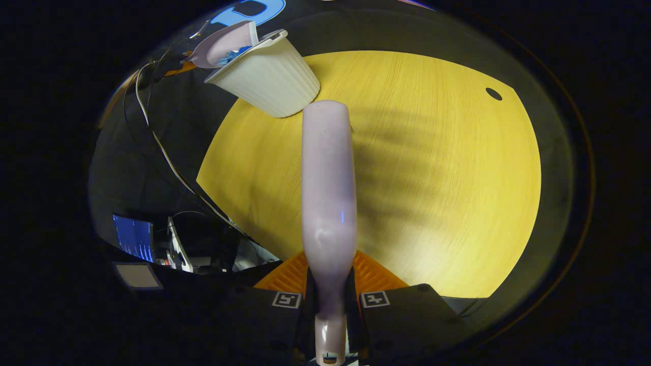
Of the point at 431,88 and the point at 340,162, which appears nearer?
the point at 340,162

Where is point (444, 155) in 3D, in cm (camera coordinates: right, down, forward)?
(19.0, -5.7, 20.8)

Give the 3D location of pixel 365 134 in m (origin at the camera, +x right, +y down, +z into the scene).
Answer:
(0.067, -0.103, 0.261)

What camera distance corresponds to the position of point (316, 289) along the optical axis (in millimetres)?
90

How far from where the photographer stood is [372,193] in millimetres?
246

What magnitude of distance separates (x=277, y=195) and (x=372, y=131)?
22.4 centimetres

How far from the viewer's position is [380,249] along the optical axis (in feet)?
0.757

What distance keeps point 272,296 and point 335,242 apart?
50 mm

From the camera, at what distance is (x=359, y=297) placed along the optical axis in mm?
65

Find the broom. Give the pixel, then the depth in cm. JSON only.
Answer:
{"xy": [328, 204], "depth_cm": 8.9}

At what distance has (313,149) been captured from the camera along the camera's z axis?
0.097 metres

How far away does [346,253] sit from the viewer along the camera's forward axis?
89mm

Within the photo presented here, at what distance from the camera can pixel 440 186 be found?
0.206 metres

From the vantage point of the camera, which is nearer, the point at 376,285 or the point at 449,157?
the point at 376,285

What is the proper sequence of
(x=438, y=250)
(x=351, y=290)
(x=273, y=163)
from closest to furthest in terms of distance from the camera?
(x=351, y=290) → (x=438, y=250) → (x=273, y=163)

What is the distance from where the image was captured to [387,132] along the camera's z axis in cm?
24.6

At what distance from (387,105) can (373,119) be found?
0.045 metres

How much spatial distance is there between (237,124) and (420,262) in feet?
1.934
